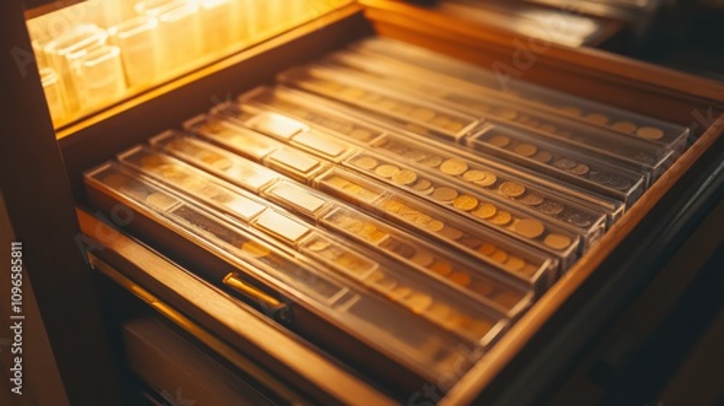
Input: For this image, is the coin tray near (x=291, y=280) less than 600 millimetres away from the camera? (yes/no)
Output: no
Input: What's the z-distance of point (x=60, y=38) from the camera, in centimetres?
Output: 113.2
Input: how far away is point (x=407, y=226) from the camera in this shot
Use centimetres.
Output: 105.5
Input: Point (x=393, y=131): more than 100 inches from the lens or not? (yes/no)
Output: no
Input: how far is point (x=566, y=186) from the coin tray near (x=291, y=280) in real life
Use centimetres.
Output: 30.6
